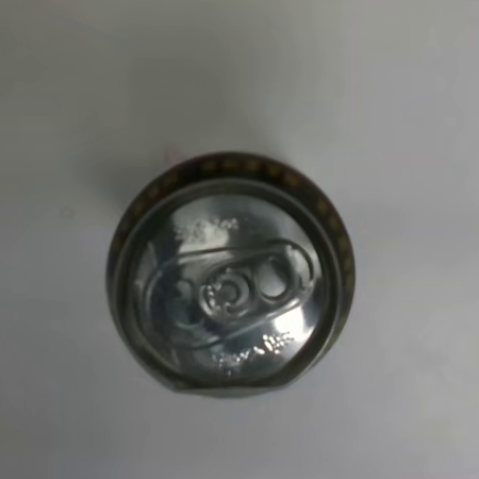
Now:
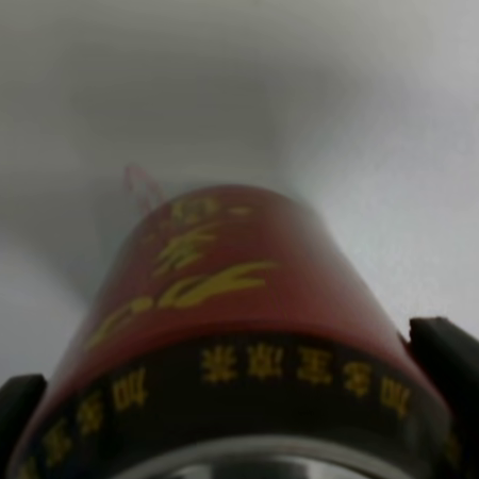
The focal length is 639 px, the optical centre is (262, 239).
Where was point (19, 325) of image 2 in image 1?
[101, 260]
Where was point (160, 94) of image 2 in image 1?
[188, 104]
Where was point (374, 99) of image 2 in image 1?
[323, 99]
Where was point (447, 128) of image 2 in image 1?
[372, 115]
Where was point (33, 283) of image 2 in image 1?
[110, 231]
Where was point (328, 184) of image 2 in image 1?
[298, 156]
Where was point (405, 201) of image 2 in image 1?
[349, 165]
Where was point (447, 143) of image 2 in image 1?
[373, 125]
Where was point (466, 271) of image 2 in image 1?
[394, 210]
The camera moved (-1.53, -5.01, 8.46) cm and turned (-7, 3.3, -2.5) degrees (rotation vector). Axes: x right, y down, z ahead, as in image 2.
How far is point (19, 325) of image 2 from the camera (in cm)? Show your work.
Same point in image 1: (101, 260)
Lens distortion: small
Corrected for the turn = (101, 260) rotated by (7, -3.3, 2.5) degrees = (61, 173)
Shift in y = 173 − 325 = -152 px
Pixels from centre = 173 − 239 = -66 px
Depth = (focal length × move down − pixels from centre × move ahead) ÷ shift = (639 × (-5.01) − (-66) × 8.46) ÷ (-152) = (-3201.39 − (-558.36)) ÷ (-152) = -2643.03 ÷ (-152) = 17.4 cm
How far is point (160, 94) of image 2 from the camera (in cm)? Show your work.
Same point in image 1: (188, 104)
Lens distortion: small
Corrected for the turn = (188, 104) rotated by (7, -3.3, 2.5) degrees = (155, 14)
Shift in y = 14 − 94 = -80 px
Pixels from centre = 14 − 239 = -225 px
Depth = (focal length × move down − pixels from centre × move ahead) ÷ shift = (639 × (-5.01) − (-225) × 8.46) ÷ (-80) = (-3201.39 − (-1903.5)) ÷ (-80) = -1297.89 ÷ (-80) = 16.2 cm
